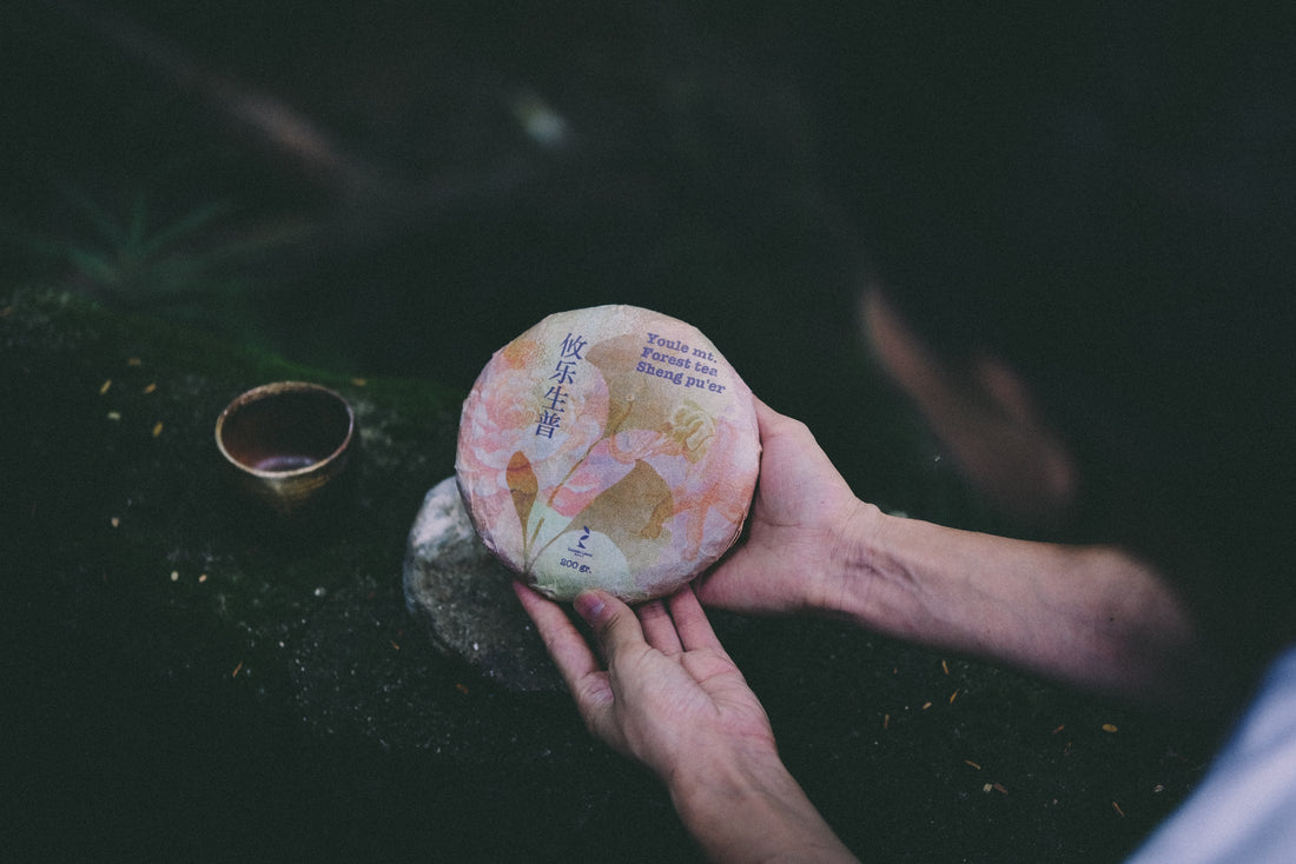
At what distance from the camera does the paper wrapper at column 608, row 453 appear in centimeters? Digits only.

42.0

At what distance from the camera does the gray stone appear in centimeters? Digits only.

46.3

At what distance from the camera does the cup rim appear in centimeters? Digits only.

47.0

